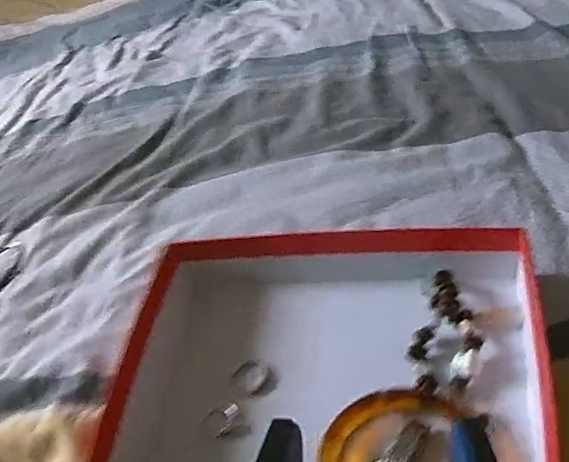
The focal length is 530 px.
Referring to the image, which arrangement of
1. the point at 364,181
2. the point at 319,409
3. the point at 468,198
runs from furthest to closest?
the point at 364,181, the point at 468,198, the point at 319,409

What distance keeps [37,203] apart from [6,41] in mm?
1040

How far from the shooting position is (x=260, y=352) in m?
0.284

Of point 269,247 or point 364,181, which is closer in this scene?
point 269,247

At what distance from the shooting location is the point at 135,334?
273mm

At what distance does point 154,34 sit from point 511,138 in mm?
697

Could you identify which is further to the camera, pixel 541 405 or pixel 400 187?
pixel 400 187

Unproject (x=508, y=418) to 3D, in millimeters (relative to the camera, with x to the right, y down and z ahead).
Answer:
(102, 86, 216)

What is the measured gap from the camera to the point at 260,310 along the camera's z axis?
1.002 ft

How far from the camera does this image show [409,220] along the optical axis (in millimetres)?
327

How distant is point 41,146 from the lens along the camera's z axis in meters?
0.597

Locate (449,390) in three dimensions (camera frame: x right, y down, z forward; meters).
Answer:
(0.078, 0.076, 0.234)

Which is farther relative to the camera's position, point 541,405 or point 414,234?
point 414,234

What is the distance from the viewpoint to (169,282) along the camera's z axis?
0.306 metres

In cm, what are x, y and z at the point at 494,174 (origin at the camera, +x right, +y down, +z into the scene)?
(14.3, -4.2, 34.3)

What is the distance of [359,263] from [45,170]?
405 millimetres

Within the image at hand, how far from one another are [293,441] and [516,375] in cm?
16.8

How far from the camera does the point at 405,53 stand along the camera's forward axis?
1.773 ft

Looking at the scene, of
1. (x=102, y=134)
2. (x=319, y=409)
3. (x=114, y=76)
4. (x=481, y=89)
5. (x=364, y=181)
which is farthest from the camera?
(x=114, y=76)

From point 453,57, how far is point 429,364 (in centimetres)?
37.8

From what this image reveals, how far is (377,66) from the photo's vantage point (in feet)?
1.728

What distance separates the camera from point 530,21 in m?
0.567

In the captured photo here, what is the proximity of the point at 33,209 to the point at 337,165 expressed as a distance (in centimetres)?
30.4
